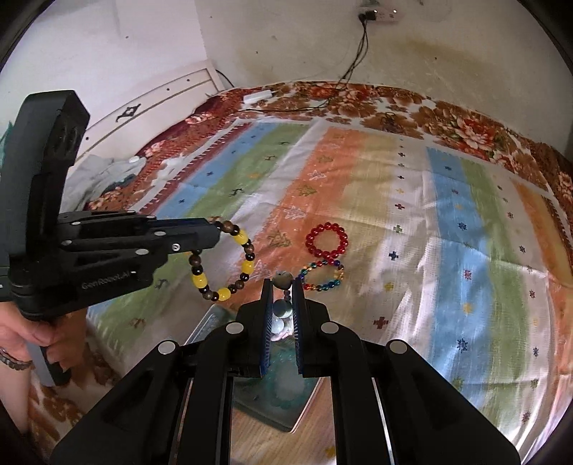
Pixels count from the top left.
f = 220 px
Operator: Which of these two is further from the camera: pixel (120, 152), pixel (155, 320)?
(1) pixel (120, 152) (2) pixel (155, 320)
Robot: 1
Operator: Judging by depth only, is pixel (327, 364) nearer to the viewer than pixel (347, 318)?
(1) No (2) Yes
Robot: 2
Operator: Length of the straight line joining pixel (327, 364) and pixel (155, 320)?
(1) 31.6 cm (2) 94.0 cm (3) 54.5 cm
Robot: 1
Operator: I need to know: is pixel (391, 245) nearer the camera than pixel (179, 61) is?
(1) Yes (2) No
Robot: 1
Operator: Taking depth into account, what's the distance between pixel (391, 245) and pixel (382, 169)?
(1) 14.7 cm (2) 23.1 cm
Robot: 2
